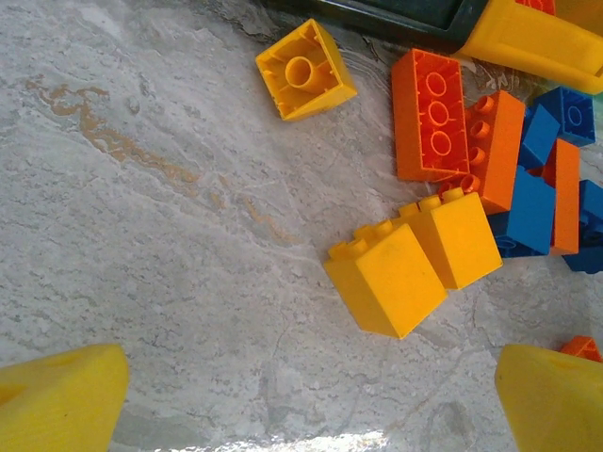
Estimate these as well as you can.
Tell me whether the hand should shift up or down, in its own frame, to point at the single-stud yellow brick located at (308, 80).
It's up.
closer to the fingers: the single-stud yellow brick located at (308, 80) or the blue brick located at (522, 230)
It's the single-stud yellow brick that's closer.
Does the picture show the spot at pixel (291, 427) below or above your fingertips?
In the picture, the spot at pixel (291, 427) is below the fingertips.
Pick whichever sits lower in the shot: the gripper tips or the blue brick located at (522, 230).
In the shot, the gripper tips appear lower than the blue brick located at (522, 230).
